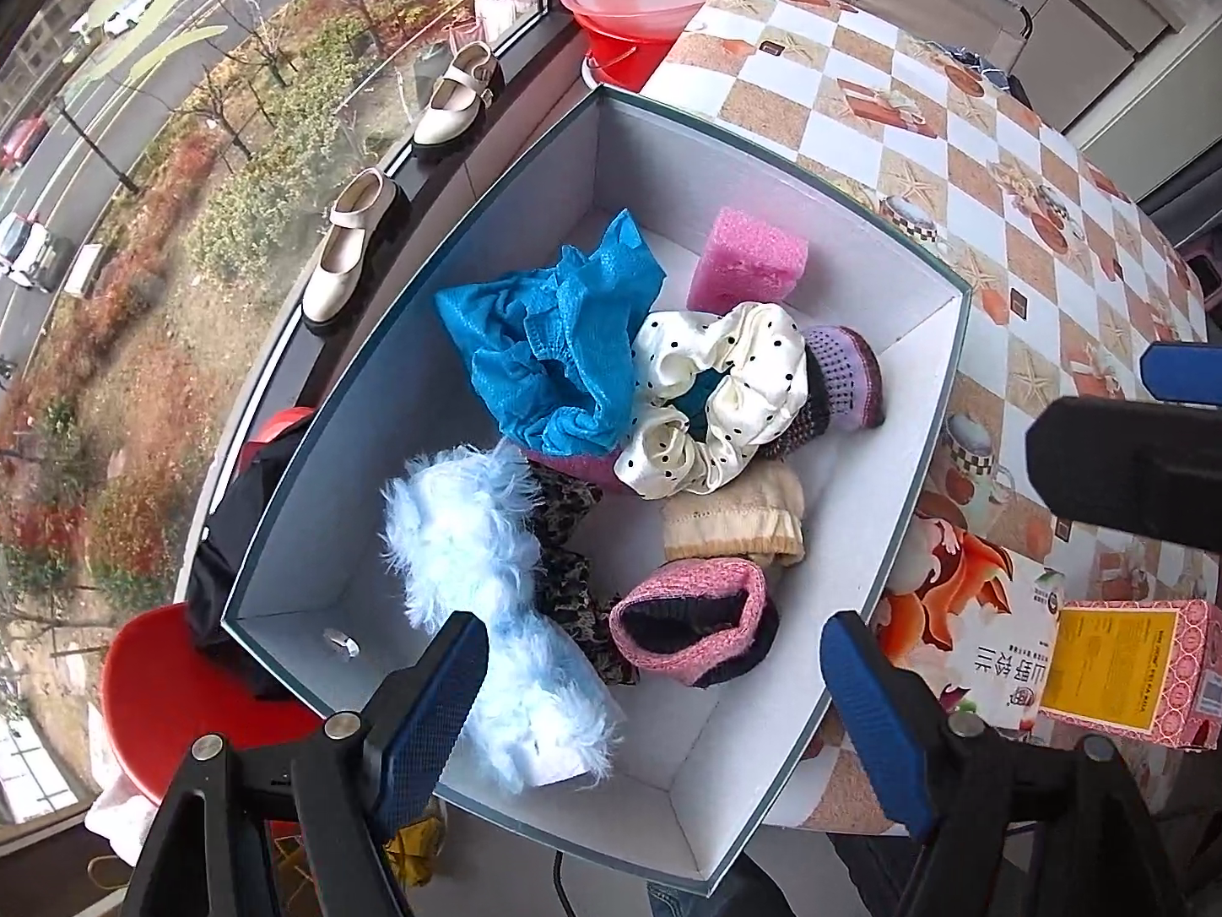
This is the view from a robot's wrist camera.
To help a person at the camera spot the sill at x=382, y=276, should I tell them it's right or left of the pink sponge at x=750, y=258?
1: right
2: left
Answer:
2
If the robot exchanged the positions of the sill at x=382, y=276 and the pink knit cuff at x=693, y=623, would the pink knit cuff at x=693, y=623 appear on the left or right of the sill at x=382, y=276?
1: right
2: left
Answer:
2
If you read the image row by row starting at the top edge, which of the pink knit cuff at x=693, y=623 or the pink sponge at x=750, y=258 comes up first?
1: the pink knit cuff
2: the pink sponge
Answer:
2
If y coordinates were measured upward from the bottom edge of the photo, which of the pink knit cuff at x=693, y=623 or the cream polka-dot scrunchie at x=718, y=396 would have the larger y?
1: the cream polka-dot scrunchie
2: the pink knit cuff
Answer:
1
